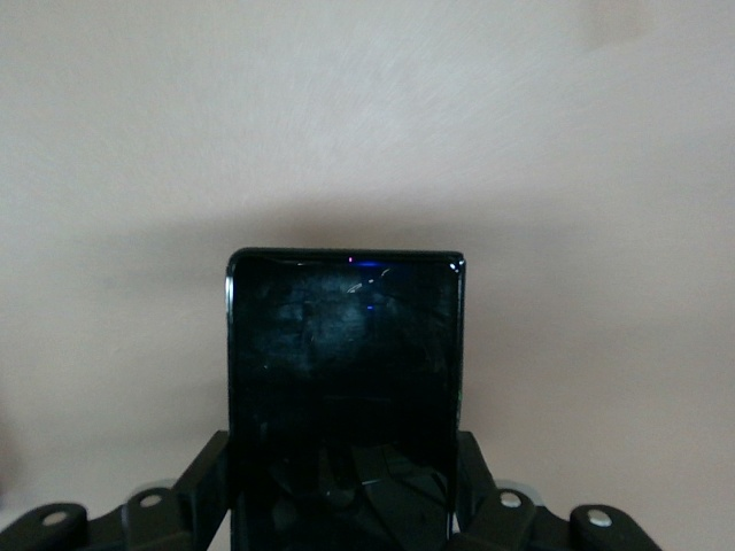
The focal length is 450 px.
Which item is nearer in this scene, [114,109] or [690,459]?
[114,109]

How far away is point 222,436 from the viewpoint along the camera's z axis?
147 millimetres

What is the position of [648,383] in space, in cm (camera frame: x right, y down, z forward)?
(13.1, 4.9, 20.9)

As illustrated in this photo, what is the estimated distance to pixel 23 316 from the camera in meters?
0.19

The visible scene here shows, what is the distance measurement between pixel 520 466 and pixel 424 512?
0.343ft

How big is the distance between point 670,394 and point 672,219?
84 millimetres

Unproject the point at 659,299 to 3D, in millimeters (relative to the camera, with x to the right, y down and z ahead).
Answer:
(130, 8, 199)

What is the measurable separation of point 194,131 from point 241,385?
106 millimetres

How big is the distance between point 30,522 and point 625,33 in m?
0.24

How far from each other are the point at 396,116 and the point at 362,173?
2.6 centimetres

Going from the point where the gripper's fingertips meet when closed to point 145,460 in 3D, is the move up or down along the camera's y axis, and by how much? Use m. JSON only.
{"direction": "down", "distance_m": 0.025}

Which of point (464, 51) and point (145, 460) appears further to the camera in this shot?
point (145, 460)

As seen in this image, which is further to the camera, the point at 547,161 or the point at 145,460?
the point at 145,460

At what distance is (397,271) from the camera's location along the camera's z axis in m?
0.13

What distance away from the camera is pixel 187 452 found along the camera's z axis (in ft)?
0.70

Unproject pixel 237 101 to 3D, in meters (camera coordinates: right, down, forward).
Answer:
(-0.053, -0.070, 0.174)

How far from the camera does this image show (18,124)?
0.17 metres

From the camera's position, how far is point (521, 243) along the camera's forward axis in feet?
0.63

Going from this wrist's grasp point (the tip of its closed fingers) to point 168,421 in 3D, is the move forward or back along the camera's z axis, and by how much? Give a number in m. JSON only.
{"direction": "forward", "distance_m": 0.044}

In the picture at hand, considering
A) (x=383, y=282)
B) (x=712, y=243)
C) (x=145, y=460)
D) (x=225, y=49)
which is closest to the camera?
(x=383, y=282)

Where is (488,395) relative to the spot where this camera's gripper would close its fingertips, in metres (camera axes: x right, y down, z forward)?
(0.066, -0.008, 0.045)

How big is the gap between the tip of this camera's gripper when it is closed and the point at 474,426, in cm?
7.7

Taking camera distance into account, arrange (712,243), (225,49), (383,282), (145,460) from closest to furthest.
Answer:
1. (383,282)
2. (225,49)
3. (712,243)
4. (145,460)

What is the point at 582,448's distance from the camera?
0.712 ft

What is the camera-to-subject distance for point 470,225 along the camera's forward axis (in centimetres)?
18.9

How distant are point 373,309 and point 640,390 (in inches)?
6.19

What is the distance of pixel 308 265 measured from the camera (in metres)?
0.13
